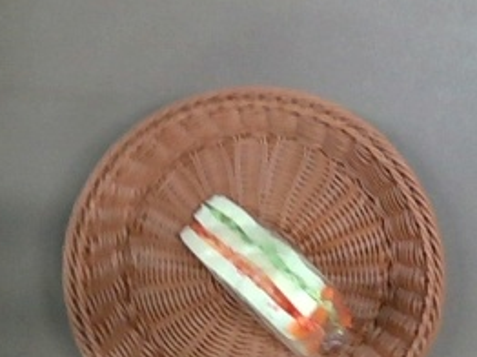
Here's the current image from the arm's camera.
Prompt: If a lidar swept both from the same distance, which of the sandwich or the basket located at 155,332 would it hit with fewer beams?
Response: the sandwich

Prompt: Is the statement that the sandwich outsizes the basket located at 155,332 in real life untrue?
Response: yes

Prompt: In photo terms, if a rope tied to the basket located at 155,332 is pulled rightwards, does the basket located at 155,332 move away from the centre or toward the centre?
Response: toward the centre

